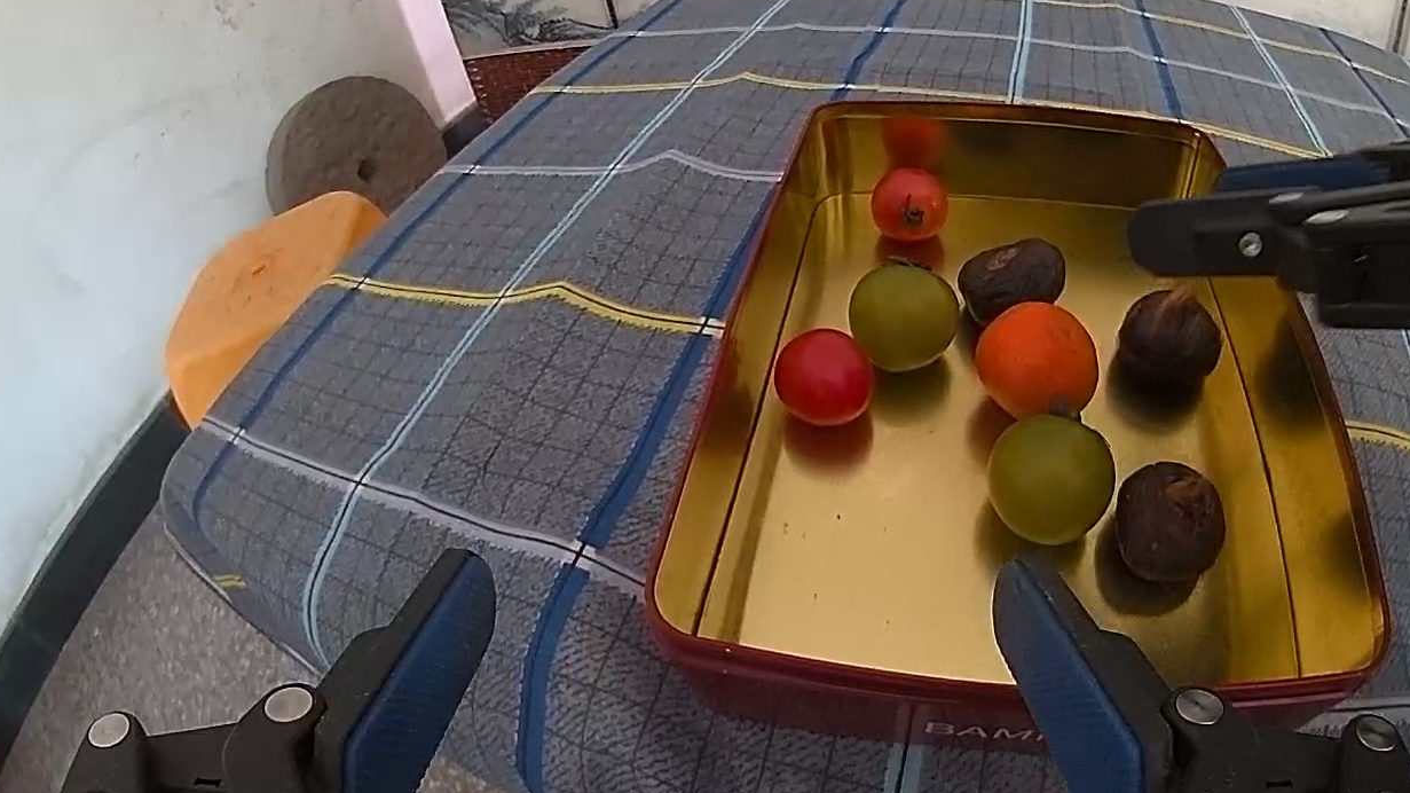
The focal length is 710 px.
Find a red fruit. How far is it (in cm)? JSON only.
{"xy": [824, 370], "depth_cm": 21.1}
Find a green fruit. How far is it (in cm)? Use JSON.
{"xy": [1053, 469], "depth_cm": 16.9}
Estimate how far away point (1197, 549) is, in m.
0.16
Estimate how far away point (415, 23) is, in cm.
149.1
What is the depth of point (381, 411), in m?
0.27
